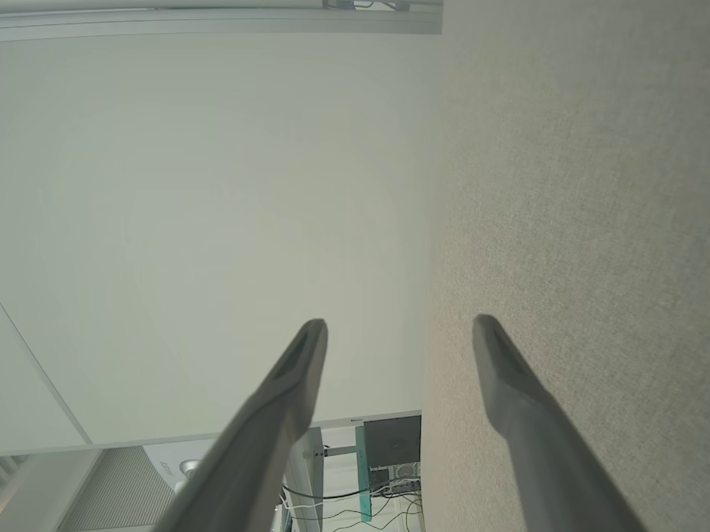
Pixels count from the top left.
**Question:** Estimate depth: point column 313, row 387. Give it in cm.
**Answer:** 8.9cm

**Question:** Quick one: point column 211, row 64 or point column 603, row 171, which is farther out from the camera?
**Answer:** point column 211, row 64

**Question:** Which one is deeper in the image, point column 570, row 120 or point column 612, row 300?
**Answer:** point column 570, row 120

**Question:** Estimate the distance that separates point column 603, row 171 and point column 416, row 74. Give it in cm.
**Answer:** 63.6cm

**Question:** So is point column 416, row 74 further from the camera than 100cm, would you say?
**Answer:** no

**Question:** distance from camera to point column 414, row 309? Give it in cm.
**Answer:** 91.9cm

